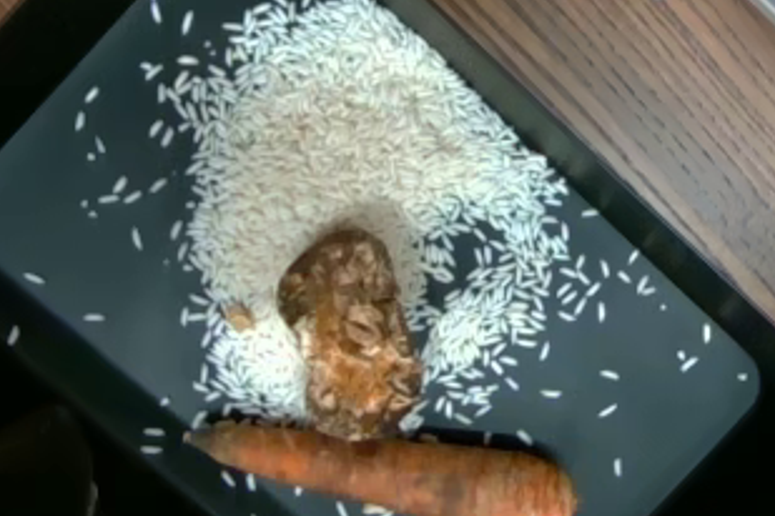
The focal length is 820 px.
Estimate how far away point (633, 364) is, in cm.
28.2
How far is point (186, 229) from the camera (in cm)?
26.7
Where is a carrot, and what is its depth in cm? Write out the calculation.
Pixel: (495, 492)
Opposite edges: (207, 452), (575, 504)
Size in pixels = sqrt((575 - 207)^2 + (504 - 452)^2) = 372 px
Real size: about 12.3 cm
Distance = focal length * real size / size in pixels = 820 * 12.3 / 372 = 27.1 cm
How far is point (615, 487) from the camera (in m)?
0.28
